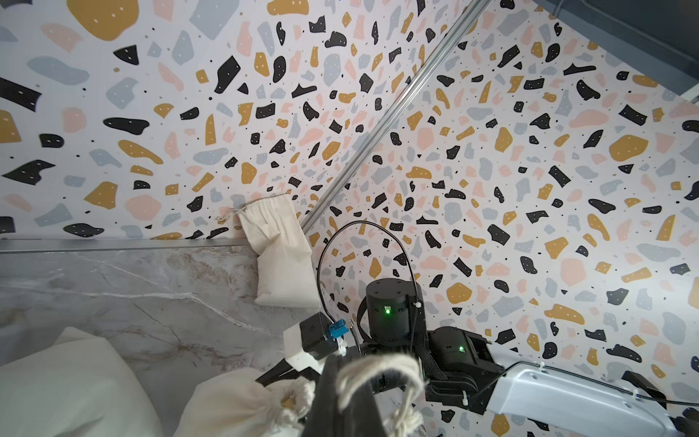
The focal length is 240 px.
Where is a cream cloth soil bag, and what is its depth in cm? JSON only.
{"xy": [277, 241], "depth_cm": 64.9}
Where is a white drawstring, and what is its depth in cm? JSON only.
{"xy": [362, 369], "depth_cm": 7.9}
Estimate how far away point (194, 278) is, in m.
0.498
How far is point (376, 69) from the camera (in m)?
0.614
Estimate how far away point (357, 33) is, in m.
0.506
